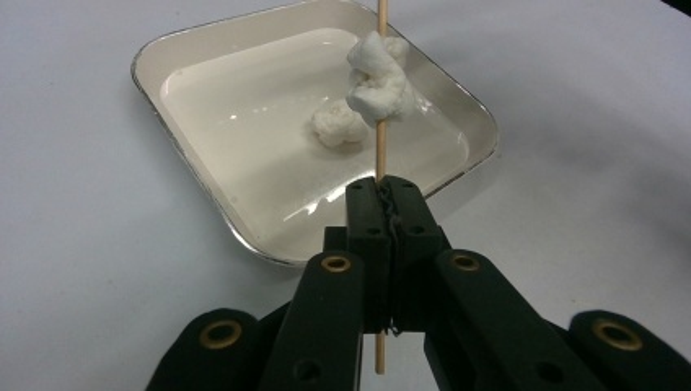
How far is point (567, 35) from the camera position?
0.977ft

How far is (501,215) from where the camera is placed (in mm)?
182

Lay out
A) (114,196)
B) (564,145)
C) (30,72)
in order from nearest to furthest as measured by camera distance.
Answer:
1. (114,196)
2. (30,72)
3. (564,145)

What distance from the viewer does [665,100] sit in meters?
0.27

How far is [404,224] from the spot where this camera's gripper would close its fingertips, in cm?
3.5

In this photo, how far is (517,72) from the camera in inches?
10.04

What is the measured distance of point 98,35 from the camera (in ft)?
0.67

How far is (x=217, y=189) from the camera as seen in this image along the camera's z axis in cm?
16.0

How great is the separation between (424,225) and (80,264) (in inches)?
5.29

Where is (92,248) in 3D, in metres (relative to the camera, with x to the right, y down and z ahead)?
(-0.101, 0.021, 0.140)

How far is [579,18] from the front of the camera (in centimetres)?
31.8

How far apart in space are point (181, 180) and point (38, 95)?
90 mm

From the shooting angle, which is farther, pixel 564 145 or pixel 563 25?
pixel 563 25

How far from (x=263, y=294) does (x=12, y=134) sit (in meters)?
0.14

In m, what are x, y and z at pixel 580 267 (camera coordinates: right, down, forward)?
(0.116, 0.036, 0.173)

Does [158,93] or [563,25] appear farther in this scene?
[563,25]

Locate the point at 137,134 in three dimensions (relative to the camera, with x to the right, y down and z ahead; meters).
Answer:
(-0.102, -0.030, 0.172)

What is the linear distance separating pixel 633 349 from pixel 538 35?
305 mm

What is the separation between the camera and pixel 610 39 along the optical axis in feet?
1.00

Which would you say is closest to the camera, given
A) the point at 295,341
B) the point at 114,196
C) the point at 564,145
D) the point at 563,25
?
the point at 295,341

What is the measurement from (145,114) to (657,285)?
0.891 feet

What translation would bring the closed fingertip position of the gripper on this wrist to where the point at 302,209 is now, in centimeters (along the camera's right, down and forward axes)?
(-2.9, -0.1, 5.0)

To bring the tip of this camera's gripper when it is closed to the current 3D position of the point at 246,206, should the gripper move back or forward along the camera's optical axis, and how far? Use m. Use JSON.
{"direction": "forward", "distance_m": 0.046}

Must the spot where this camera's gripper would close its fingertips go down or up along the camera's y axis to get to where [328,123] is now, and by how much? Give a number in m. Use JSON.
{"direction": "up", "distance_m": 0.045}

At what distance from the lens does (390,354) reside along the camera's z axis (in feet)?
0.45

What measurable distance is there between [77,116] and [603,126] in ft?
1.03

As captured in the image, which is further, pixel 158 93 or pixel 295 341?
pixel 158 93
